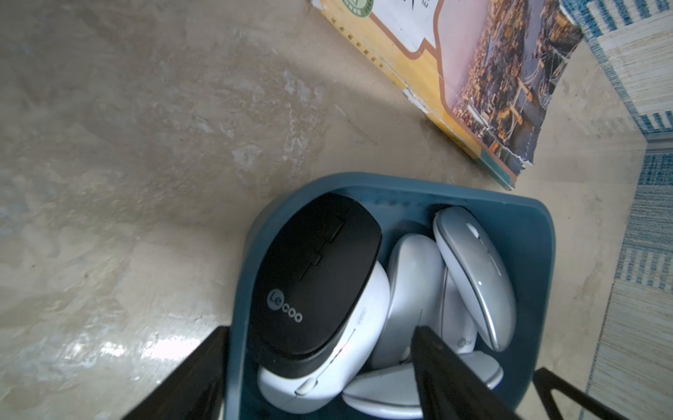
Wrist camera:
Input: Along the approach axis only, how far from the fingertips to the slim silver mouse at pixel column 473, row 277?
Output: 5.8 centimeters along the approach axis.
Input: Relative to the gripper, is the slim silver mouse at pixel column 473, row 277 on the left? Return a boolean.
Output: false
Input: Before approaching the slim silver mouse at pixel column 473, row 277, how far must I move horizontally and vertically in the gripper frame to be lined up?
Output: Shift 10.0 centimeters to the right and 2.5 centimeters down.
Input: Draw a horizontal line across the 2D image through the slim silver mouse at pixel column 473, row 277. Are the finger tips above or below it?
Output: The finger tips appear below the slim silver mouse at pixel column 473, row 277 in the 2D image.
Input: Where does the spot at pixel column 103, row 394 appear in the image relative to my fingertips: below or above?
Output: In the image, the spot at pixel column 103, row 394 is below the fingertips.
